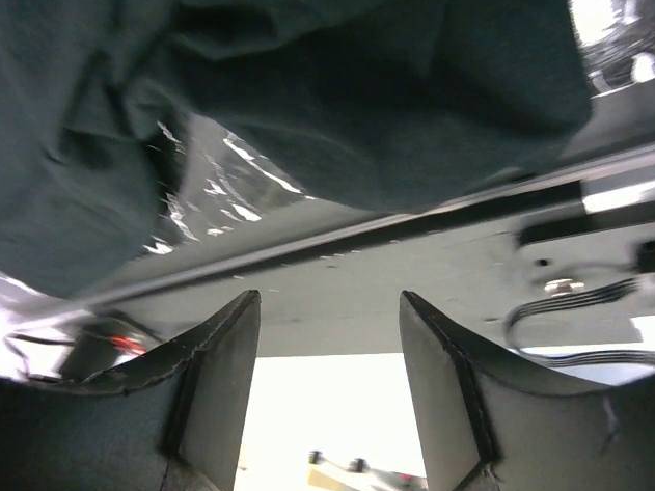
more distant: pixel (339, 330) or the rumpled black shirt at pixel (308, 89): Pixel (339, 330).
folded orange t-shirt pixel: No folded orange t-shirt in this image.
